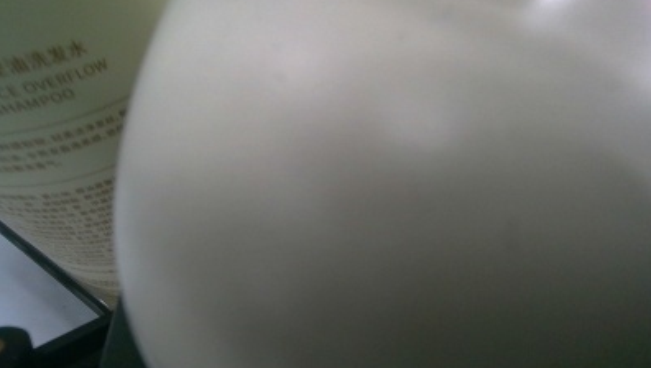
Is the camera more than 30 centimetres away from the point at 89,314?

No

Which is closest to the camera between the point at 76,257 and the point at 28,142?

The point at 28,142

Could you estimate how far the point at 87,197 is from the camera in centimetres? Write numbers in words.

Nine centimetres

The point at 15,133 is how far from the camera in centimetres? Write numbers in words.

Seven centimetres

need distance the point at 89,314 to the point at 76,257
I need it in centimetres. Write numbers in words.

Eleven centimetres

